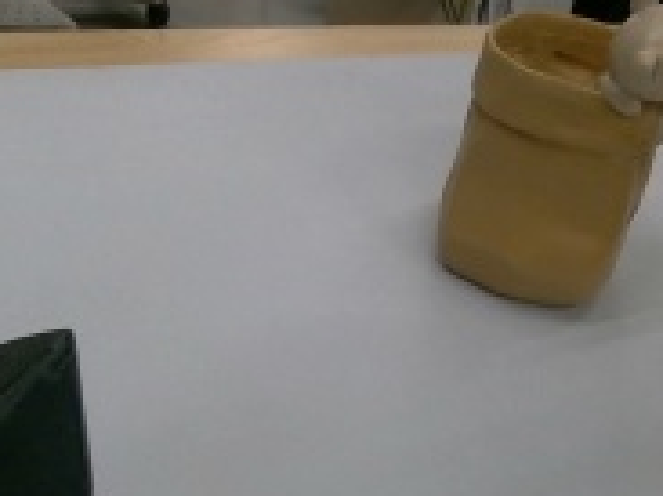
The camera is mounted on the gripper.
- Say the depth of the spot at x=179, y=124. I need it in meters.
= 0.35
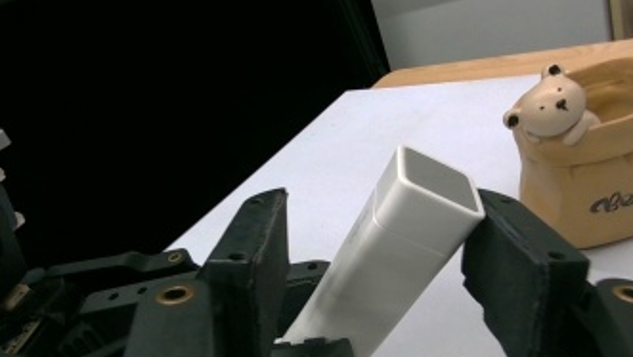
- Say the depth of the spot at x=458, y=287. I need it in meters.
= 0.24
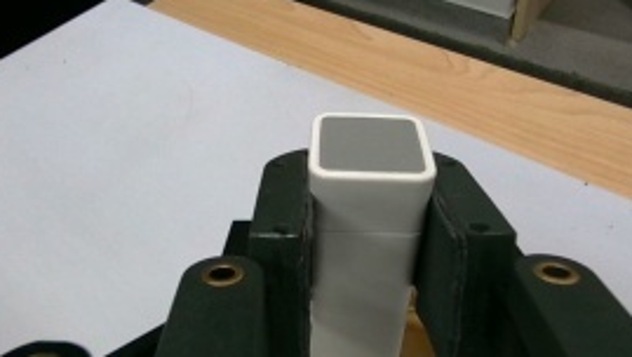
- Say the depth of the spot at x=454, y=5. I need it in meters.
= 1.39
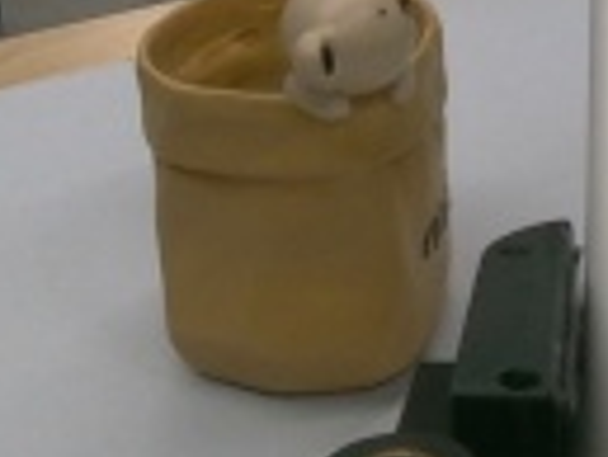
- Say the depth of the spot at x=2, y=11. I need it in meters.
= 2.10
